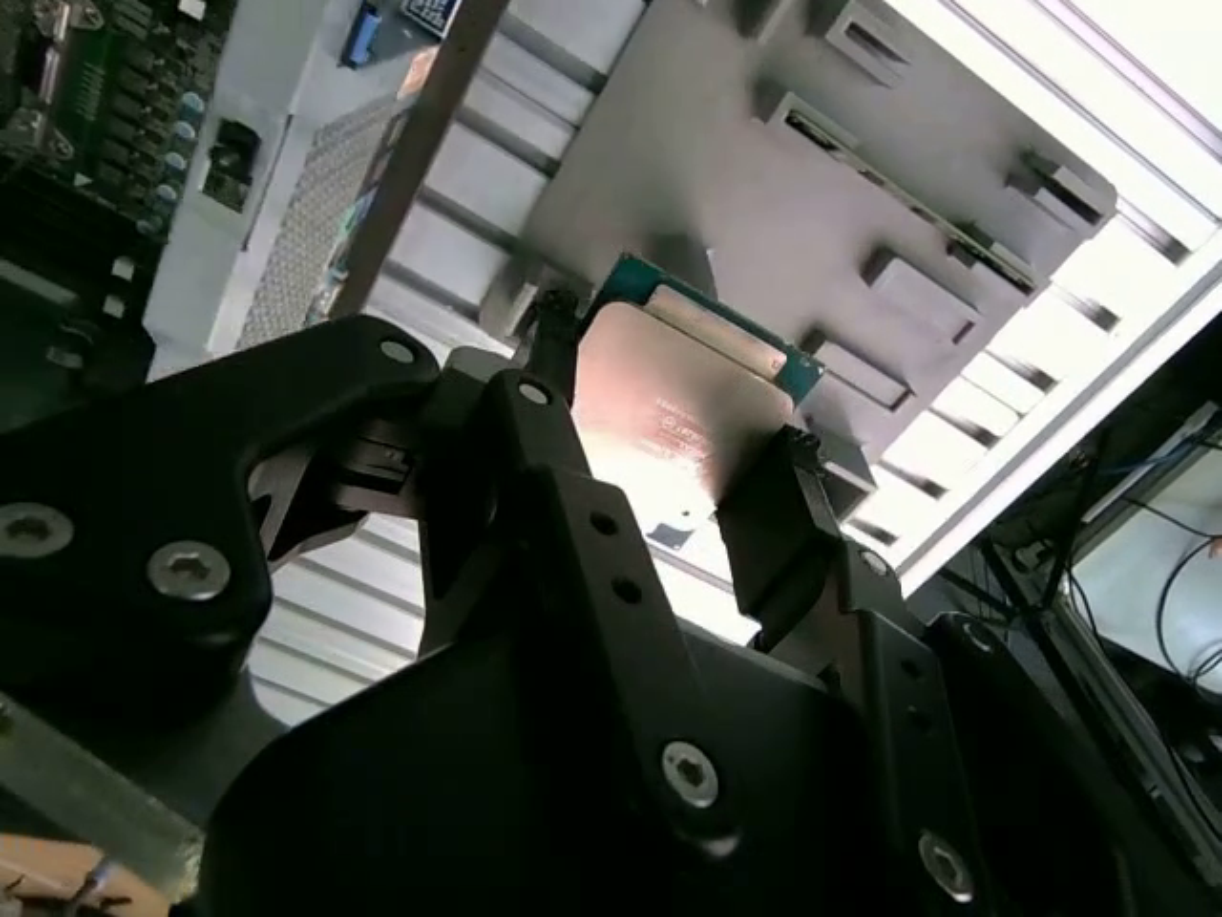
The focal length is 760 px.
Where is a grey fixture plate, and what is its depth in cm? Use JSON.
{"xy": [684, 151], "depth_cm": 32.3}
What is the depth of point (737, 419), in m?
0.143
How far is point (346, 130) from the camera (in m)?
0.219
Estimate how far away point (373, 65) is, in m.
0.211
